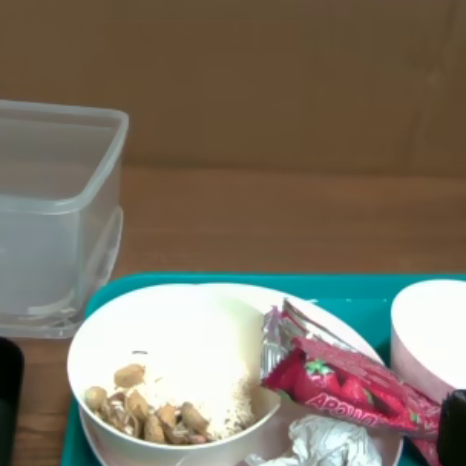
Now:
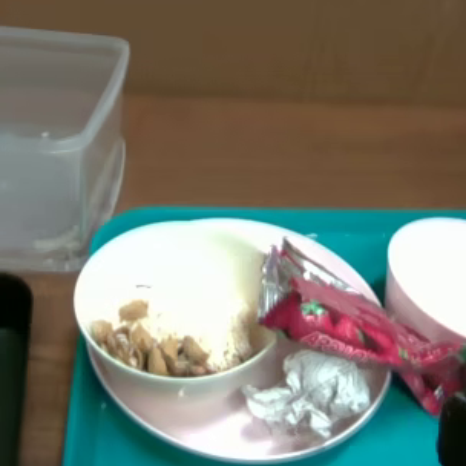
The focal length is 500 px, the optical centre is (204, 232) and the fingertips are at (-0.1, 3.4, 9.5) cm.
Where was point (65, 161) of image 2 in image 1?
[62, 223]
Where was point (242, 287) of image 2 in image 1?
[244, 351]
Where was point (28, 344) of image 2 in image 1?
[17, 414]
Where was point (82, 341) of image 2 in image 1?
[75, 408]
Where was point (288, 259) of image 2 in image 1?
[290, 320]
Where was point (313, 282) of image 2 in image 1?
[317, 342]
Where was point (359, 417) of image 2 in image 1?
out of view
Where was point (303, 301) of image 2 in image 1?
[307, 360]
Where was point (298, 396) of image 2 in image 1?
out of view
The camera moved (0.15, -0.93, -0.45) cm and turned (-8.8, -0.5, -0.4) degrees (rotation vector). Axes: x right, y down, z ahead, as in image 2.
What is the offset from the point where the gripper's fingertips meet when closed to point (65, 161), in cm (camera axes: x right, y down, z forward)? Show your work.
In image 1: (62, 223)
Lens distortion: small
Corrected for the turn = (62, 223) rotated by (8.8, 0.5, 0.4) degrees = (65, 144)
Parallax in y = 144 - 161 = -17 px
Pixels from centre = 144 - 232 = -88 px
Depth = (focal length * move down - pixels from centre * move ahead) / parallax = (500 * (-0.93) - (-88) * (-0.45)) / (-17) = (-465 - 39.6) / (-17) = -504.6 / (-17) = 29.7 cm
Right of the camera = (x - centre x) * depth / focal length = (65 - 204) * 29.7 / 500 = -8.3 cm
Down from the camera = (y - centre y) * depth / focal length = (161 - 232) * 29.7 / 500 = -4.2 cm
Offset = (right, down, depth) - fingertips = (-8.3, -4.2, 29.7) - (-0.1, 3.4, 9.5) = (-8.2, -7.6, 20.2) cm
Between the fingers? no
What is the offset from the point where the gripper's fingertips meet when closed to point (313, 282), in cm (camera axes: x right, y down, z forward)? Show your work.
In image 1: (317, 342)
Lens distortion: small
Corrected for the turn = (317, 342) rotated by (8.8, 0.5, 0.4) degrees = (319, 264)
Parallax in y = 264 - 282 = -18 px
Pixels from centre = 264 - 232 = 32 px
Depth = (focal length * move down - pixels from centre * move ahead) / parallax = (500 * (-0.93) - 32 * (-0.45)) / (-18) = (-465 - (-14.4)) / (-18) = -450.6 / (-18) = 25.0 cm
Right of the camera = (x - centre x) * depth / focal length = (313 - 204) * 25.0 / 500 = 5.5 cm
Down from the camera = (y - centre y) * depth / focal length = (282 - 232) * 25.0 / 500 = 2.5 cm
Offset = (right, down, depth) - fingertips = (5.5, 2.5, 25.0) - (-0.1, 3.4, 9.5) = (5.6, -0.9, 15.5) cm
Between the fingers? no
